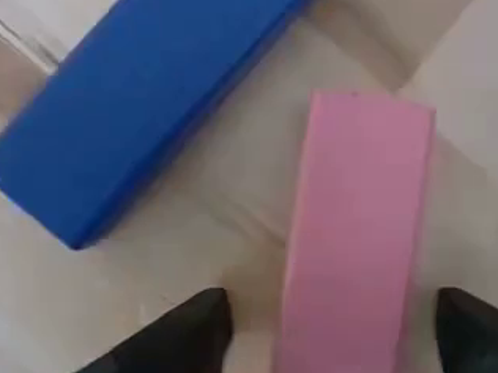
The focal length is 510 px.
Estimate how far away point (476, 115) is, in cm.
10.5
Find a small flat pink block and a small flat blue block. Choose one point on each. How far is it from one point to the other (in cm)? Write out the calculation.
Small flat pink block: at (350, 277), depth ≈ 8.8 cm
Small flat blue block: at (159, 79), depth ≈ 8.9 cm
Gap in the image plane ≈ 4.8 cm
Depth gap = 8.9 - 8.8 = 0.1 cm
Total distance = sqrt(gap in the image plane^2 + depth gap^2) = sqrt(4.8^2 + 0.1^2) = 4.8 cm
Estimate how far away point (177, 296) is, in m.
0.102
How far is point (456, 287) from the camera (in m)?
0.107
